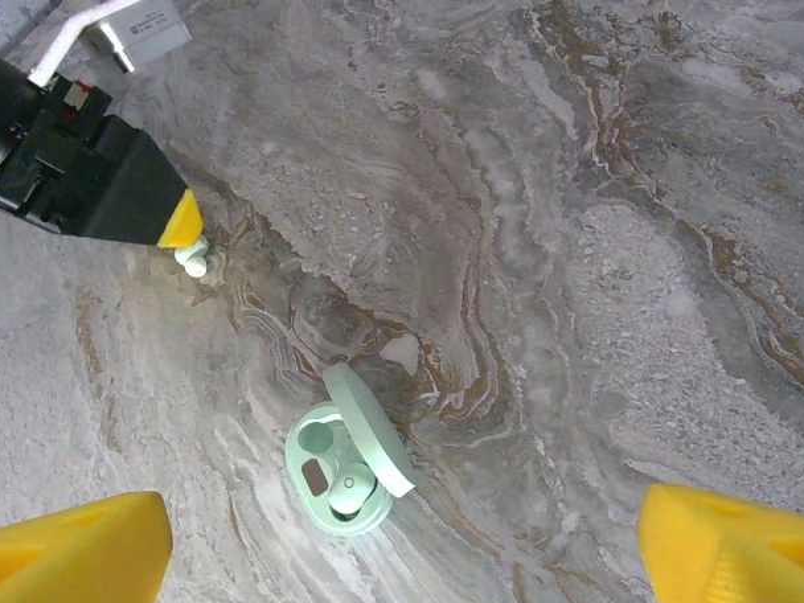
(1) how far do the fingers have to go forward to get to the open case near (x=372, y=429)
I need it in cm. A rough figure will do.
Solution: 8 centimetres
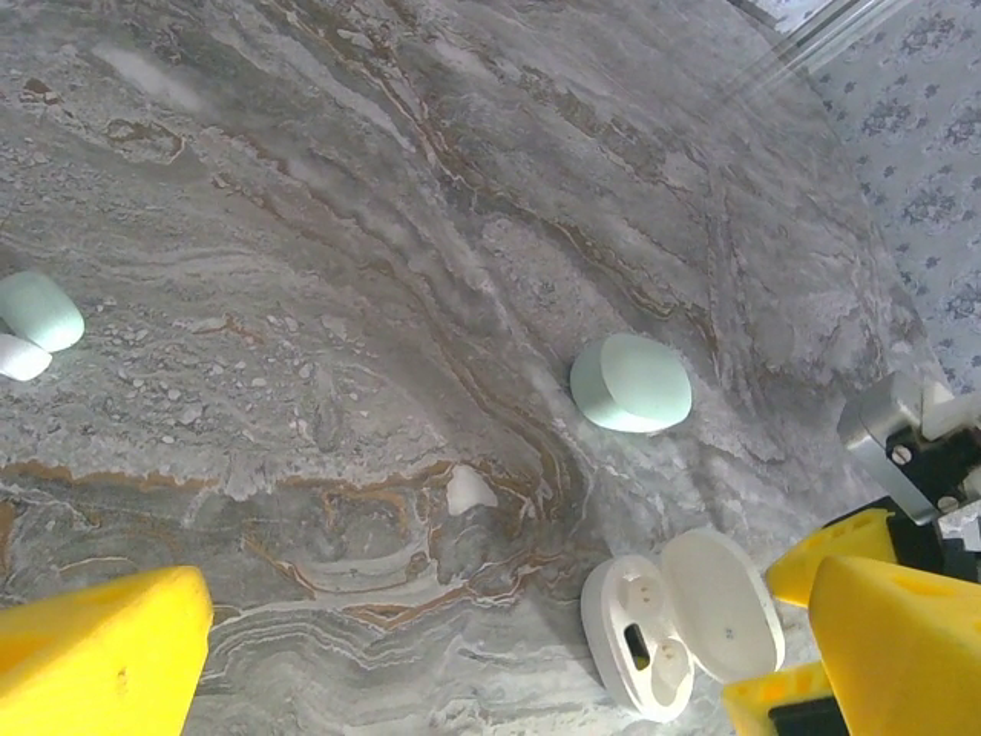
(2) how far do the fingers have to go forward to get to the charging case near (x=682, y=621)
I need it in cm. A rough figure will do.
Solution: 10 centimetres
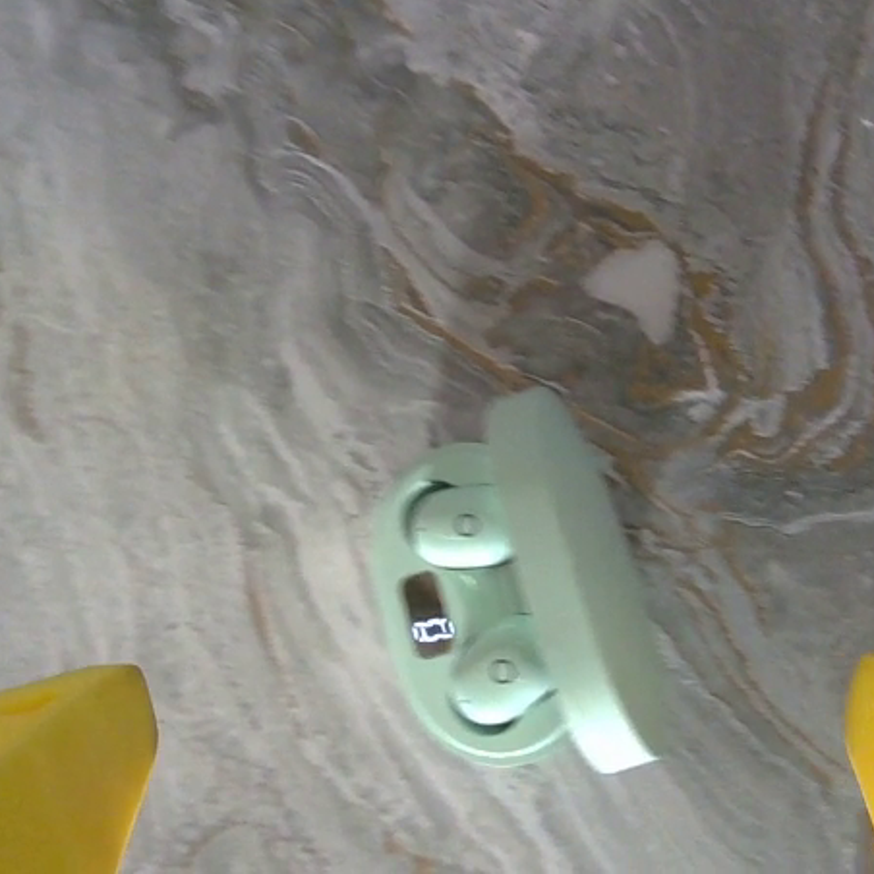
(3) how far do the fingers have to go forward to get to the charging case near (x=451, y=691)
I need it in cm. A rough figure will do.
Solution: 3 centimetres
